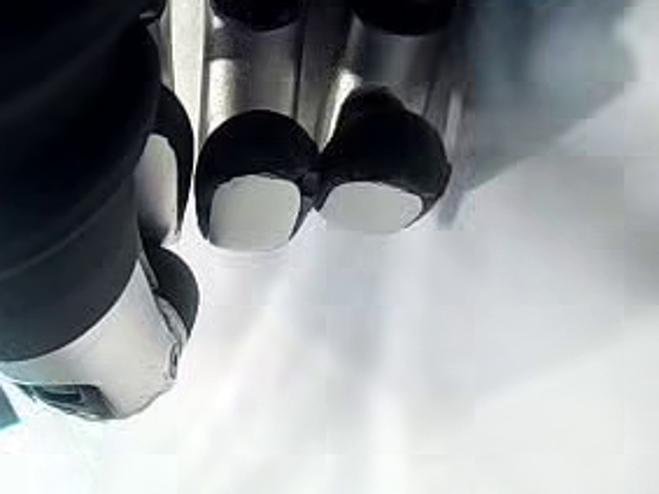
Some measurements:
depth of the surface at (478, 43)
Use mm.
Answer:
137 mm
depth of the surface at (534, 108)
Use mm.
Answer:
142 mm
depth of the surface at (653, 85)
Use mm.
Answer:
128 mm
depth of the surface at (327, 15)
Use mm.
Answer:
123 mm
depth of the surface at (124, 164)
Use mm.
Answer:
69 mm
